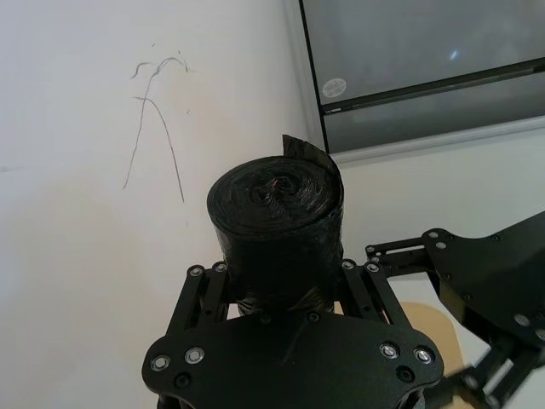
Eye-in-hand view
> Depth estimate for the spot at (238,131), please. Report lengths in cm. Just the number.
51.9
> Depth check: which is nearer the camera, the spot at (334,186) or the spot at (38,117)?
spot at (334,186)
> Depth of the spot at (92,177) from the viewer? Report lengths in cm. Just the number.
26.2
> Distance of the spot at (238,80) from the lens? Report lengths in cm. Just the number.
52.7
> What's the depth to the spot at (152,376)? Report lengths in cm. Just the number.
10.5
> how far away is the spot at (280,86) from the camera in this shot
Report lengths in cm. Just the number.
73.8
